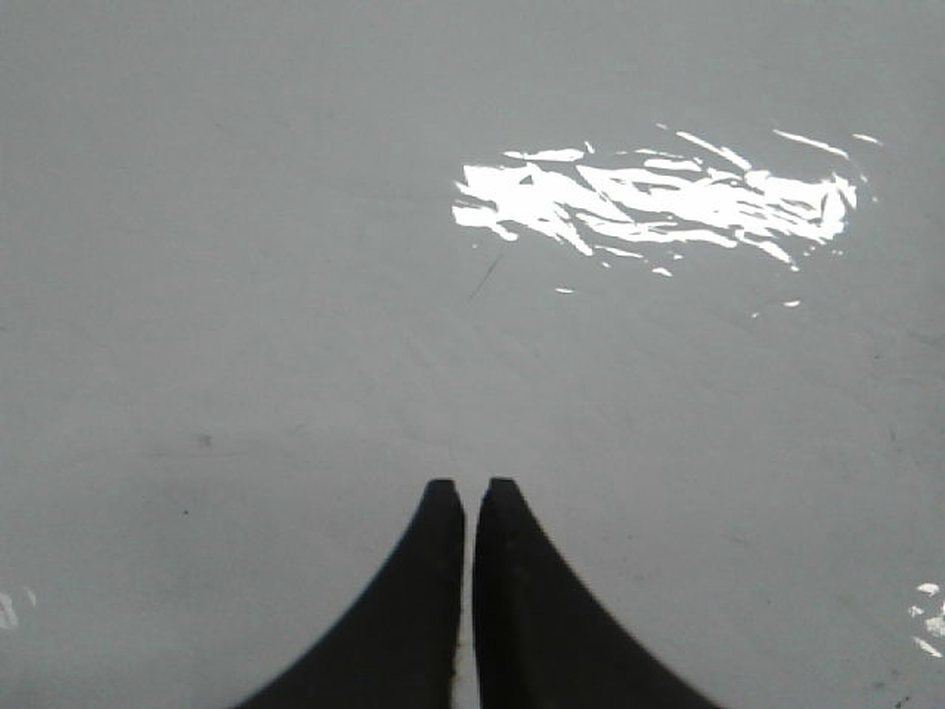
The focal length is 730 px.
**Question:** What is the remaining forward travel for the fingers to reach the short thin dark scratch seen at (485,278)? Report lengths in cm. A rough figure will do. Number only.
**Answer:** 11

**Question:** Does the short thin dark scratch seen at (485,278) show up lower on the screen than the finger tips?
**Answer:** no

